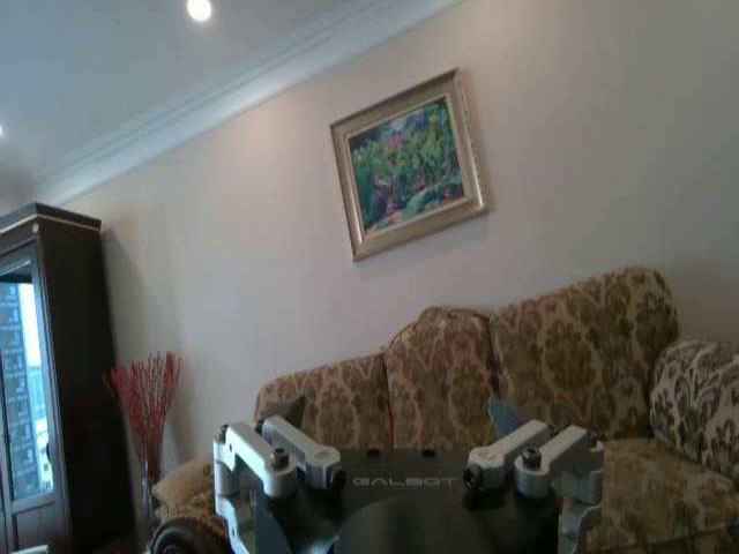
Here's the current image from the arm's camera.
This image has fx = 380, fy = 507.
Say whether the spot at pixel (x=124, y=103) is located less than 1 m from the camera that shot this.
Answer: No.
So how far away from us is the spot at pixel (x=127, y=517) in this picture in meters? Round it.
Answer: Looks like 2.4 m.
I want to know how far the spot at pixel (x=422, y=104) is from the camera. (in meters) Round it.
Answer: Maybe 2.2 m.
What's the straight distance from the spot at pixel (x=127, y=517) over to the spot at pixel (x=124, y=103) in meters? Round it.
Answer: They're about 2.1 m apart.
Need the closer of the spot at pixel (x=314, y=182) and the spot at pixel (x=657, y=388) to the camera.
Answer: Should be the spot at pixel (x=657, y=388).
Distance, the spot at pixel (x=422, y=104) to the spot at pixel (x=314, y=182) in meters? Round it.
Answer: ~0.7 m
